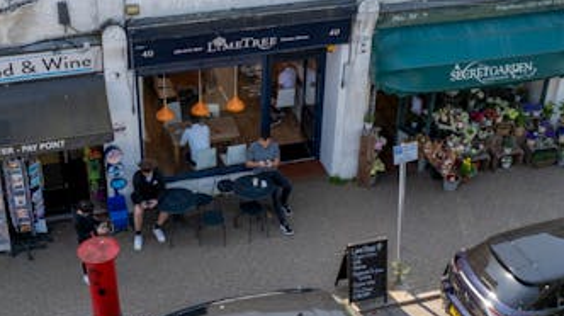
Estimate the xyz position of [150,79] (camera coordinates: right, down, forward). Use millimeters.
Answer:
(-2760, -1656, 17508)

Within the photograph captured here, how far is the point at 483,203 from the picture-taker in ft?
53.0

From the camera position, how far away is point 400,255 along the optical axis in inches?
578

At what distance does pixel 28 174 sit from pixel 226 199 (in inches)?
150

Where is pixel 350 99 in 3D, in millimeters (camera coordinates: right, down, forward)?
(1238, -1069, 15454)

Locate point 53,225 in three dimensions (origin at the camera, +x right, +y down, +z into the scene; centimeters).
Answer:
(-411, 121, 1497)

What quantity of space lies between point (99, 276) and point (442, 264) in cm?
593

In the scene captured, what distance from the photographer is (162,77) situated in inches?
664

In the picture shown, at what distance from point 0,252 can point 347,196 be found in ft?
21.0

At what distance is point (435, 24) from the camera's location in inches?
599

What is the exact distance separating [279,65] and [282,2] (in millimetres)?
2528

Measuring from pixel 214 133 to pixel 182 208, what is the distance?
2.38 meters

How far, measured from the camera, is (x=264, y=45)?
1437 cm

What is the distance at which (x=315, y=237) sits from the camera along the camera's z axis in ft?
49.3

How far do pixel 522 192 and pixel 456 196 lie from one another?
1277mm

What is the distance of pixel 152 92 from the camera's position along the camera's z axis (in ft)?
57.3

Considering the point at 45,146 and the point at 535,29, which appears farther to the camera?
the point at 535,29

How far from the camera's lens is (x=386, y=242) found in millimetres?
13076

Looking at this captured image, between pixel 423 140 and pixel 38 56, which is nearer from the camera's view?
pixel 38 56

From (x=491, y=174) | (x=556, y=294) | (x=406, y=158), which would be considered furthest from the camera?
(x=491, y=174)

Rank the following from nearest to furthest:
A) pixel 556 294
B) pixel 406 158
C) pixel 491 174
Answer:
pixel 556 294, pixel 406 158, pixel 491 174

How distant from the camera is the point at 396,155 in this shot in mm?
14008
